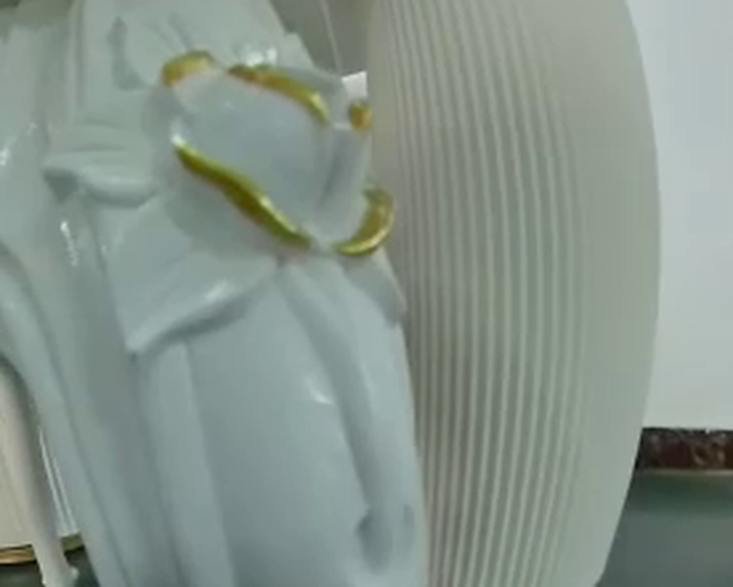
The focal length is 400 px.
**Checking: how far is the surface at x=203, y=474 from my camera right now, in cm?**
4.5 cm

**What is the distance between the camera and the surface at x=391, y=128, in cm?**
25.9 cm

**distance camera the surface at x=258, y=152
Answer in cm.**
5.5 cm

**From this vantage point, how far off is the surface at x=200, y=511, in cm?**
4.4 cm

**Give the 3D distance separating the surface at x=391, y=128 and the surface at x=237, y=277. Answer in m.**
0.233 m

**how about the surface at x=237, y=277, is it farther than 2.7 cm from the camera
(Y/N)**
Y

